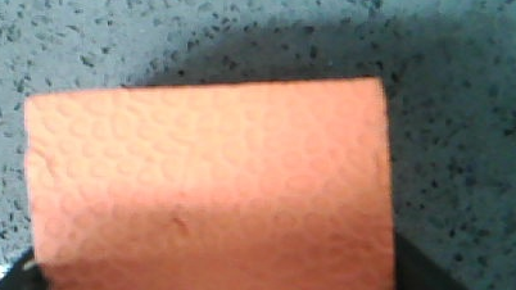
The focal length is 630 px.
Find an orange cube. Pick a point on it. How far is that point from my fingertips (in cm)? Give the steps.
Where the fingertips would meet: pixel (231, 284), depth ≈ 11.7 cm
Orange cube: pixel (209, 204), depth ≈ 10.0 cm
Ahead = object depth - fingertip depth = 10.0 - 11.7 = -1.7 cm
Right of the fingertips ≈ -0.4 cm
Down from the fingertips ≈ -1.7 cm
Straight-line distance = √(ahead² + right² + down²) = √((-1.7)² + (-0.4)² + (-1.7)²) = 2.4 cm
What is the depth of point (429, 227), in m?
0.163
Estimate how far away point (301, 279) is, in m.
0.098
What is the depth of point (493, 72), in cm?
16.3
